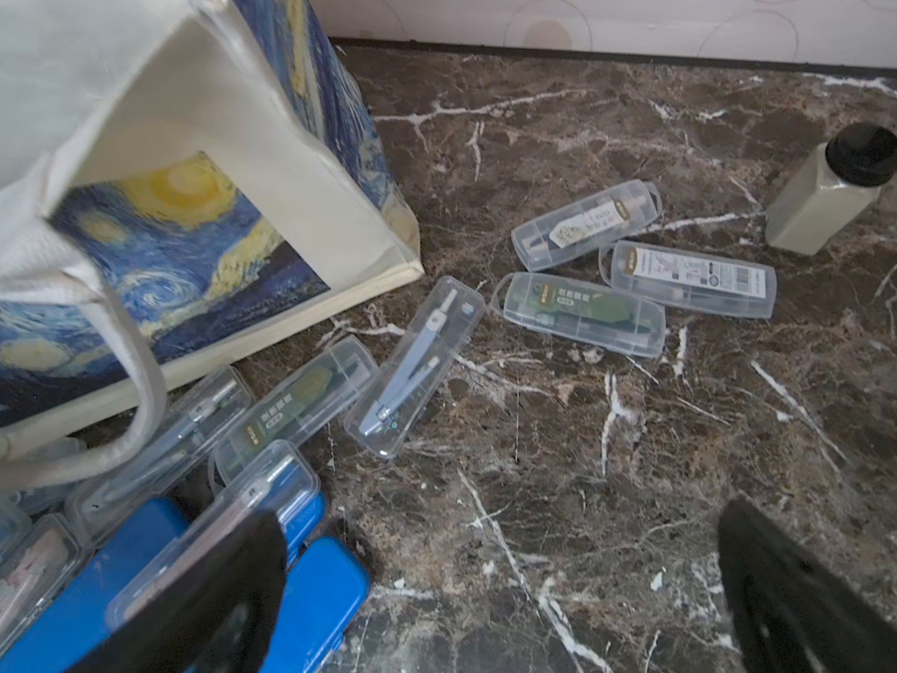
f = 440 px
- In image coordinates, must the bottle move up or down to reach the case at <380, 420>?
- Down
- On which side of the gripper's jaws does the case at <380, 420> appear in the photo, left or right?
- Left
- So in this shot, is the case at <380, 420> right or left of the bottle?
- Left
